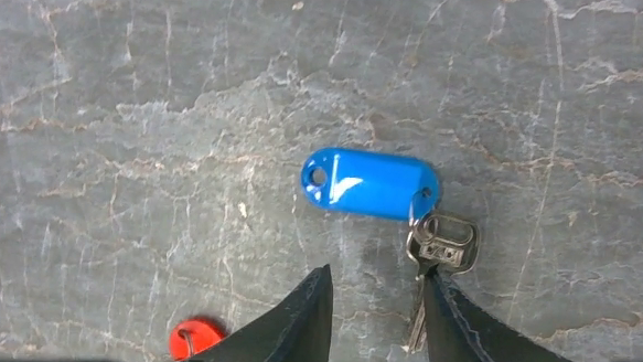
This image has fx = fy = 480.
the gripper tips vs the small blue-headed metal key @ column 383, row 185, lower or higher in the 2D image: lower
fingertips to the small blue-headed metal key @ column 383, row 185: 3.3 centimeters
